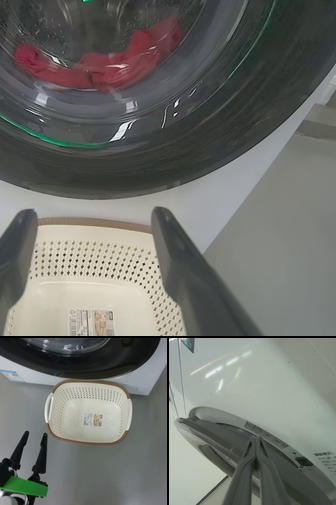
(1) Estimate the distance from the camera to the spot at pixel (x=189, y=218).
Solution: 48.9 centimeters
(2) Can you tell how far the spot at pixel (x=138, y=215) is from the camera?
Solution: 46.6 centimeters
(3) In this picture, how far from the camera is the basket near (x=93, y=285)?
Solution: 49.7 centimeters
